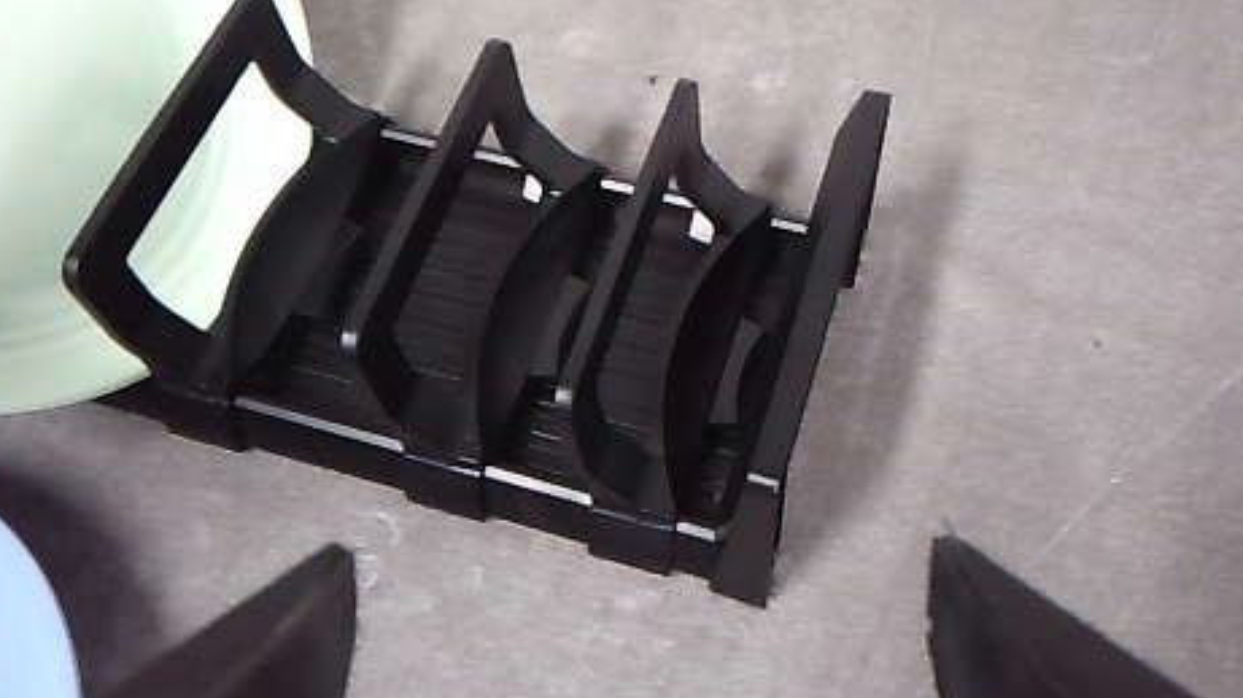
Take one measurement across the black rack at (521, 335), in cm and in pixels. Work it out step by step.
Real size ≈ 18.7 cm
Edges: (129, 161), (821, 349)
Size in the image = √((821 − 129)² + (349 − 161)²) = 717 px
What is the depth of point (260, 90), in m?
0.384
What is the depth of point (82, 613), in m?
0.336
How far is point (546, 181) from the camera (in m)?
0.367
